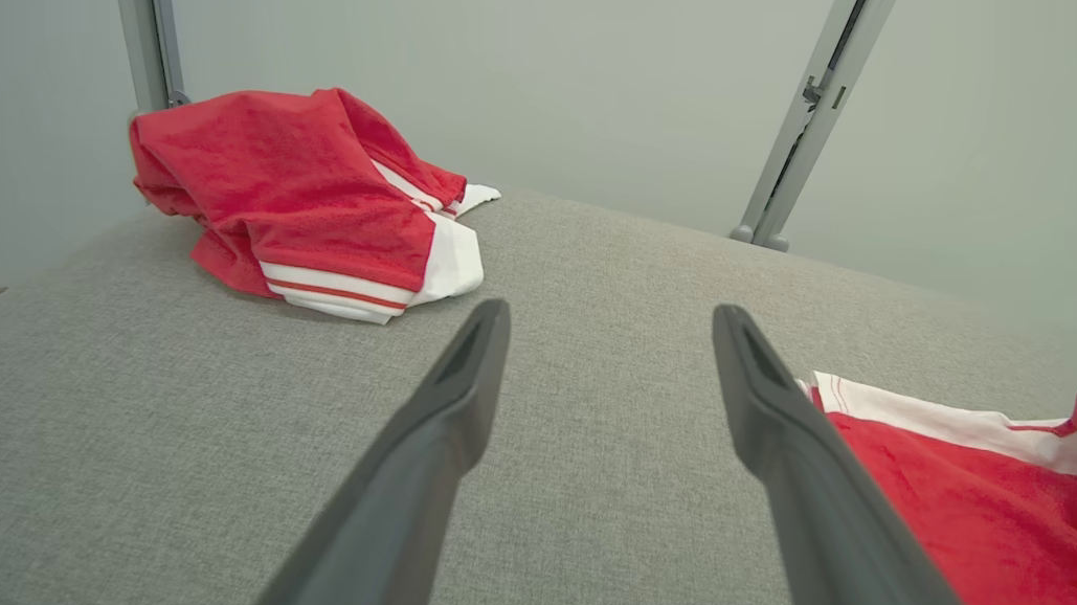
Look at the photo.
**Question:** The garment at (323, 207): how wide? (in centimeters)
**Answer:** roughly 12.2 cm

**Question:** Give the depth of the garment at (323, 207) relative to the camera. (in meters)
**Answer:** Maybe 0.280 m.

